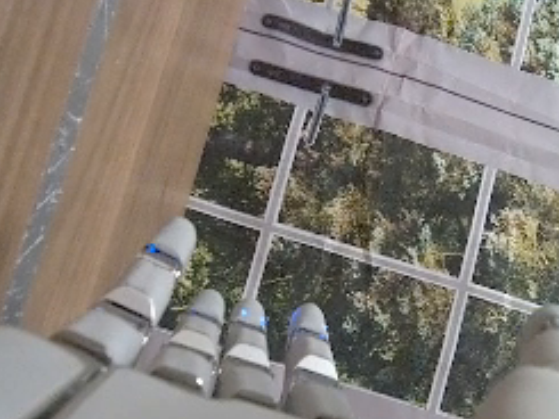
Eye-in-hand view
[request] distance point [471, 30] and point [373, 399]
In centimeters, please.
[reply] Best guess: 36.0 cm.
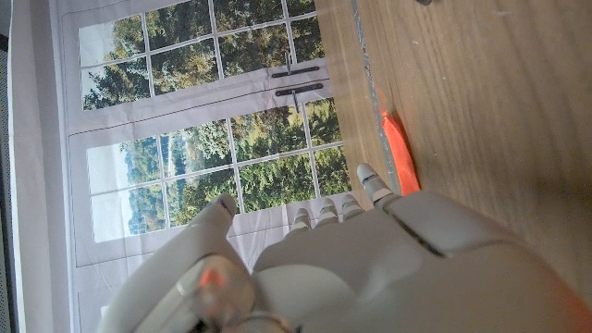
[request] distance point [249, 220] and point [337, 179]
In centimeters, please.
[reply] Best guess: 24.4 cm.
